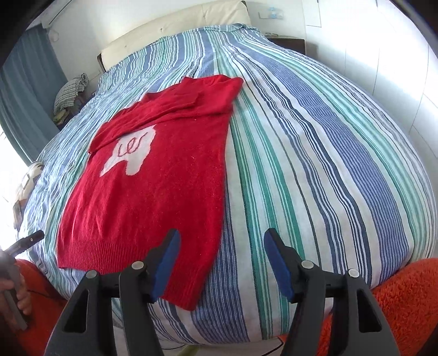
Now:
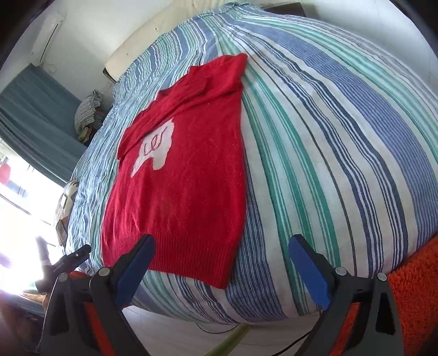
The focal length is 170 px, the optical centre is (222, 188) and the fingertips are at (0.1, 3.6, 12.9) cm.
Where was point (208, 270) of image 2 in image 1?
[175, 290]
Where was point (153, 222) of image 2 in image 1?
[119, 230]
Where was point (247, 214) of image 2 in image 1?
[222, 239]
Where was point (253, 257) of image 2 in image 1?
[224, 282]
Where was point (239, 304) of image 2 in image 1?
[203, 326]
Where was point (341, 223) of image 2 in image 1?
[312, 256]
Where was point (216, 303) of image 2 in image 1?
[179, 323]
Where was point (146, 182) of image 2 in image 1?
[115, 186]
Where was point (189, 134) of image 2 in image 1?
[170, 146]
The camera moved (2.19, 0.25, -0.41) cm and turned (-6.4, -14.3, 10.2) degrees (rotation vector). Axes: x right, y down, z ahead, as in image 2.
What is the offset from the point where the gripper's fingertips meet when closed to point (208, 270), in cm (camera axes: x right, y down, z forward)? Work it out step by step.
Same point in image 1: (175, 290)
Lens distortion: too large to triangulate
Depth ~ 15.8 cm
Right of the camera ~ -1.4 cm
Down from the camera ~ 8.3 cm
Offset = (right, down, depth) - fingertips = (-1.4, 8.3, 15.8) - (0.1, 3.6, 12.9) = (-1.5, 4.7, 2.9) cm
If I closed now, would that point be between the fingertips? no
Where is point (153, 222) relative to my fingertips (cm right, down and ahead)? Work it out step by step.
Same point in image 1: (119, 230)
Lens distortion: too large to triangulate
Depth ~ 21.2 cm
Right of the camera ~ -9.2 cm
Down from the camera ~ 4.6 cm
Offset = (right, down, depth) - fingertips = (-9.2, 4.6, 21.2) - (0.1, 3.6, 12.9) = (-9.3, 1.0, 8.3) cm
If I closed now, would that point be between the fingertips? no
